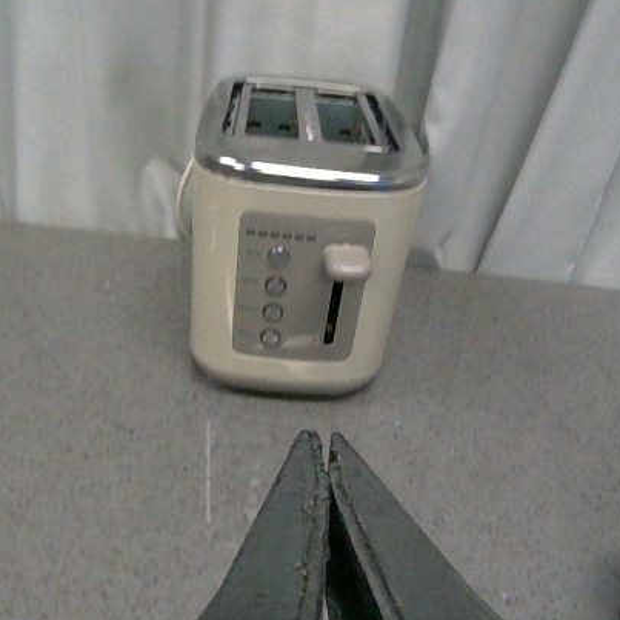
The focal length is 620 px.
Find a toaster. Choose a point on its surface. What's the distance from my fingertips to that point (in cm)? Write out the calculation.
Where the fingertips would meet: pixel (318, 449), depth ~ 10.2 cm
Toaster: pixel (326, 260), depth ~ 38.1 cm
Ahead = object depth - fingertip depth = 38.1 - 10.2 = 27.9 cm
Right of the fingertips ~ 3.3 cm
Down from the fingertips ~ -6.6 cm
Straight-line distance = sqrt(ahead**2 + right**2 + down**2) = sqrt(27.9**2 + 3.3**2 + (-6.6)**2) = 28.9 cm
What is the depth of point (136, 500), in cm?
38.3
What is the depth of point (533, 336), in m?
0.581
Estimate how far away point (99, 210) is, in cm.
67.7
